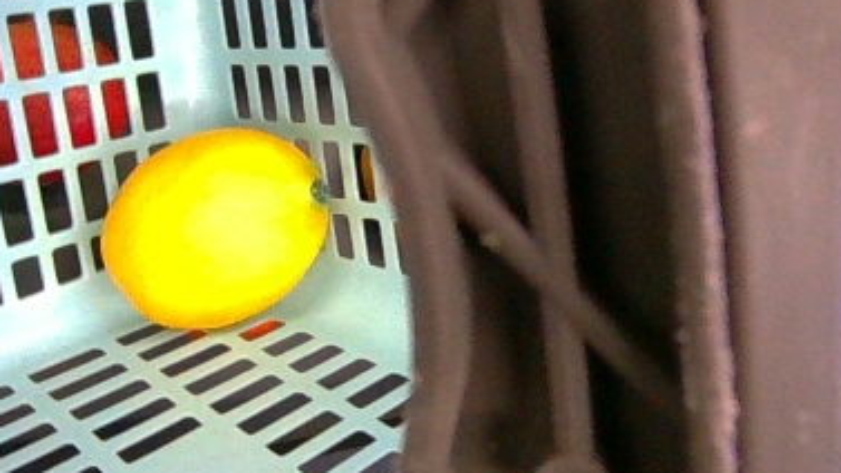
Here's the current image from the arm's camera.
[request] Would the lemon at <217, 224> be cut away before the middle if you cropped the photo bit by bit from its left side?
[reply] yes
[request] In a per-half count of items, which half's total, right or left, does the pale blue basket at <39, 469> not add to?
[reply] right
